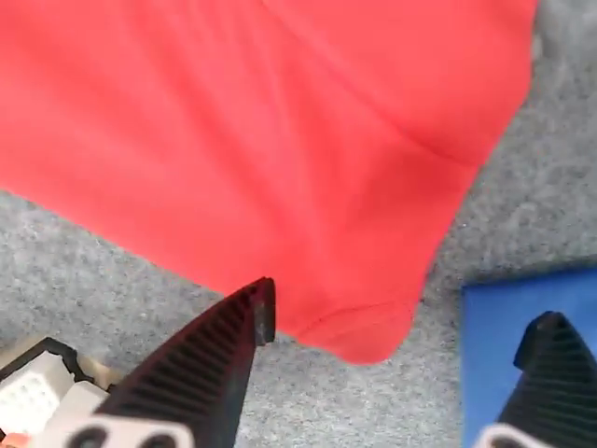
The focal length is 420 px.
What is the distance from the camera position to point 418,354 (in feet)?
0.706

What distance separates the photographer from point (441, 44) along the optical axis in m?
0.143

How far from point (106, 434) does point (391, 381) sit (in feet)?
0.593

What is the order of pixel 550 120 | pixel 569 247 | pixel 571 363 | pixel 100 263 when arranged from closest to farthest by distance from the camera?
pixel 571 363, pixel 550 120, pixel 569 247, pixel 100 263

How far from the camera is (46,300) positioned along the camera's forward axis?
0.715ft

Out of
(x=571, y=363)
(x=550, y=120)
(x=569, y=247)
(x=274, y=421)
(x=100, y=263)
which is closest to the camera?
(x=571, y=363)

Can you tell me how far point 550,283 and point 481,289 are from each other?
0.027 m

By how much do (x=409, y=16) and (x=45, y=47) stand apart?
5.23 inches

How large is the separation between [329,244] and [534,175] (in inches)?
3.33

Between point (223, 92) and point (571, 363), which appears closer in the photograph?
point (571, 363)

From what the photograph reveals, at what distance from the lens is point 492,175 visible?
0.544 ft

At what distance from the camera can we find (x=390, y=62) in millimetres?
147

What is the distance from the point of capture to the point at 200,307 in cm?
21.1

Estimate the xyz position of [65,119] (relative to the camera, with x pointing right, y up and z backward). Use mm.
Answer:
(-96, 42, -168)

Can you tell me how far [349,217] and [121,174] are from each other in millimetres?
98

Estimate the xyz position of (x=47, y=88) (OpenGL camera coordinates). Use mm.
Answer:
(-101, 53, -164)

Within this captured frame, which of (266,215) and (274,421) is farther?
(274,421)

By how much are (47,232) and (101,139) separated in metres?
0.060

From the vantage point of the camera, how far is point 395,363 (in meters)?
0.219

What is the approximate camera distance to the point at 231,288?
202mm

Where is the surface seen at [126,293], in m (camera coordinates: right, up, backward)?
(-0.090, -0.034, -0.211)

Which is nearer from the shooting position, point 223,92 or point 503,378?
point 223,92

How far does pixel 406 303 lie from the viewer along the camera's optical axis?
0.196 m
